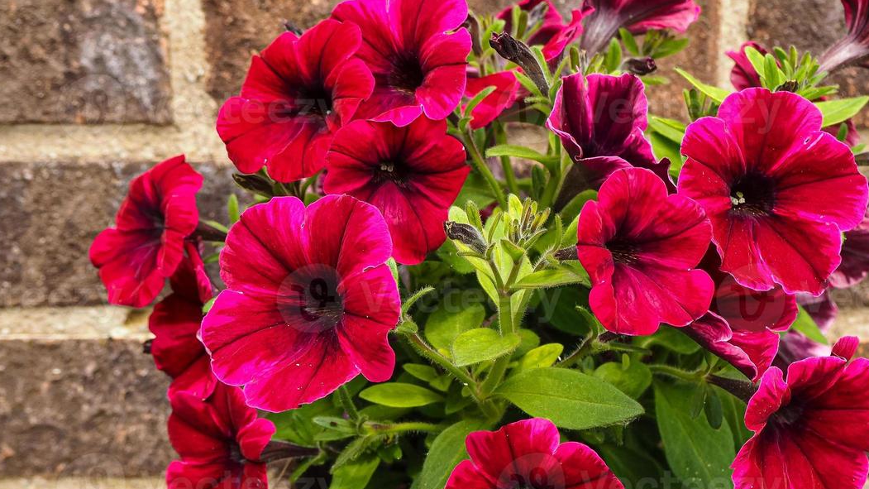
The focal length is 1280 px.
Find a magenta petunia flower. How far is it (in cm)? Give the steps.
Position in the image: (303, 300)
Edge pixels: (255, 406), (350, 197)
Apparent size = √((350 - 255)² + (406 - 197)²) = 230 px
Real size ≈ 6.9 cm
Depth = focal length · real size / apparent size = 1280 · 6.9 / 230 = 38.4 cm
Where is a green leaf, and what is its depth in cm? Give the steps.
Position in the image: (568, 398)
Edge pixels: (498, 387), (642, 412)
Apparent size = √((642 - 498)² + (412 - 387)²) = 146 px
Real size ≈ 4.6 cm
Depth = focal length · real size / apparent size = 1280 · 4.6 / 146 = 40.3 cm
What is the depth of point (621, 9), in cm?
48.2
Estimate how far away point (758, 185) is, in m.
0.41
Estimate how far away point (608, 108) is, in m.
0.41
